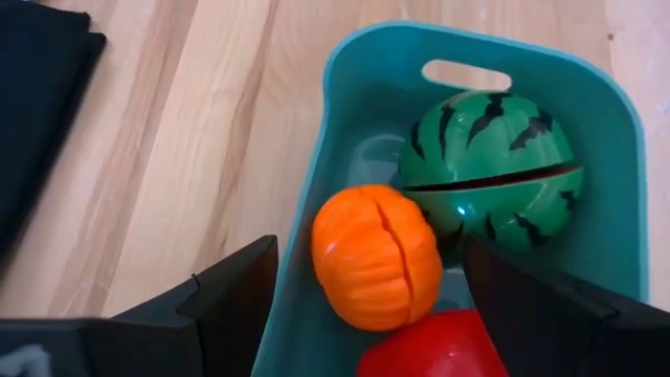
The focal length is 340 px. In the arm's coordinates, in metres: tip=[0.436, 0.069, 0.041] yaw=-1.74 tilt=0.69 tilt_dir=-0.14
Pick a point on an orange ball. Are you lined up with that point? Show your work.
Orange ball: at (377, 257)
Spot straight below the gripper: (369, 247)
Gap right in the picture ≈ 0.002 m
Gap up in the picture ≈ -0.004 m
Picture right, in the arm's axes = (cos(yaw), sin(yaw)) = (cos(-1.74), sin(-1.74)) = (-0.168, -0.986)
Picture up, in the arm's axes = (-sin(yaw), cos(yaw)) = (0.986, -0.168)
Move = gap right × picture right + gap up × picture up = 0.002 × (-0.168, -0.986) + (-0.004) × (0.986, -0.168) = (-0.004, -0.001) m
Goal = tip + move = (0.436, 0.069) + (-0.004, -0.001) = (0.432, 0.068) m
Length of the move = √((-0.004)² + (-0.001)²) = 0.004 m
Lined up (within 0.02 m)? 0.004 < 0.02, so yes
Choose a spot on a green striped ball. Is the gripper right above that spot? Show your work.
Green striped ball: at (492, 168)
Spot straight below the gripper: (369, 247)
Gap right in the picture ≈ 0.039 m
Gap up in the picture ≈ 0.023 m
Picture right, in the arm's axes = (cos(yaw), sin(yaw)) = (cos(-1.74), sin(-1.74)) = (-0.168, -0.986)
Picture up, in the arm's axes = (-sin(yaw), cos(yaw)) = (0.986, -0.168)
Move = gap right × picture right + gap up × picture up = 0.039 × (-0.168, -0.986) + 0.023 × (0.986, -0.168) = (0.016, -0.042) m
Goal = tip + move = (0.436, 0.069) + (0.016, -0.042) = (0.452, 0.027) m
Length of the move = √(0.016² + (-0.042)²) = 0.045 m
Lined up (within 0.02 m)? 0.045 ≥ 0.02, so no
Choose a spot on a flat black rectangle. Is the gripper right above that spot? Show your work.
Flat black rectangle: at (31, 94)
Spot straight below the gripper: (369, 247)
Gap right in the picture ≈ -0.161 m
Gap up in the picture ≈ 0.080 m
Picture right, in the arm's axes = (cos(yaw), sin(yaw)) = (cos(-1.74), sin(-1.74)) = (-0.168, -0.986)
Picture up, in the arm's axes = (-sin(yaw), cos(yaw)) = (0.986, -0.168)
Move = gap right × picture right + gap up × picture up = -0.161 × (-0.168, -0.986) + 0.080 × (0.986, -0.168) = (0.106, 0.145) m
Goal = tip + move = (0.436, 0.069) + (0.106, 0.145) = (0.542, 0.214) m
Length of the move = √(0.106² + 0.145²) = 0.180 m
Lined up (within 0.02 m)? 0.180 ≥ 0.02, so no
